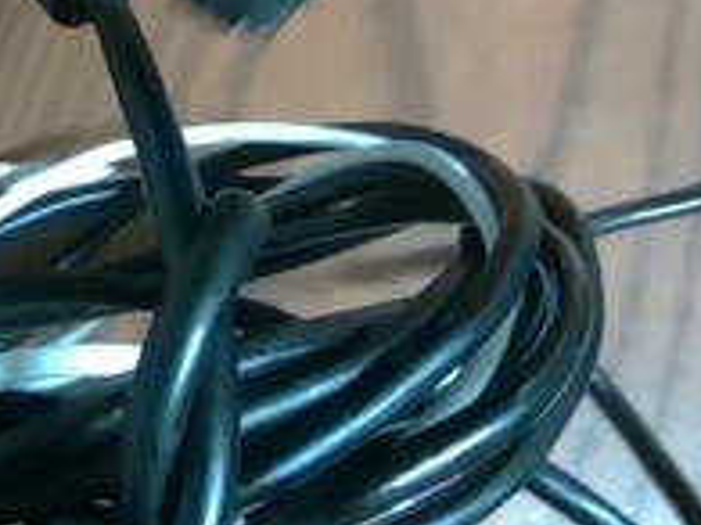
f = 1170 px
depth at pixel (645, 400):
24.9 cm.
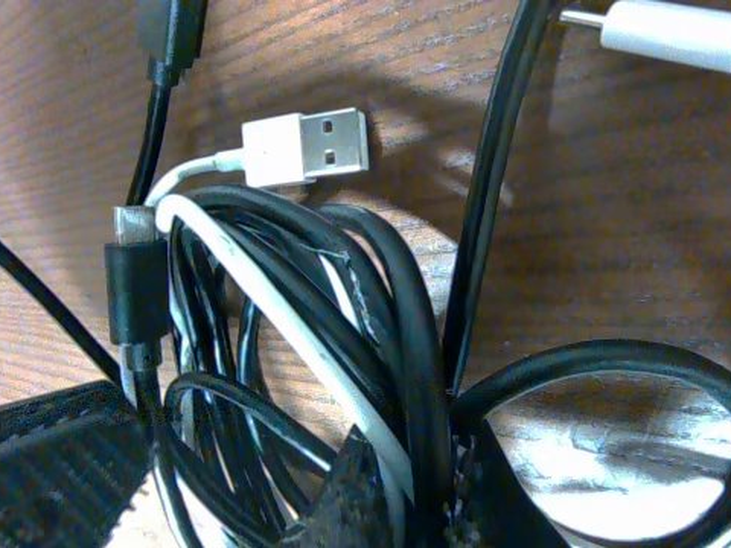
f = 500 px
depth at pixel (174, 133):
13.3 cm.
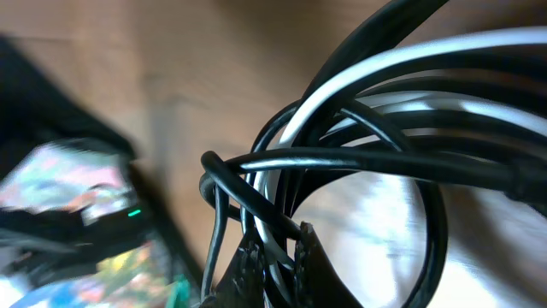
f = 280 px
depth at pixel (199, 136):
26.9 cm.
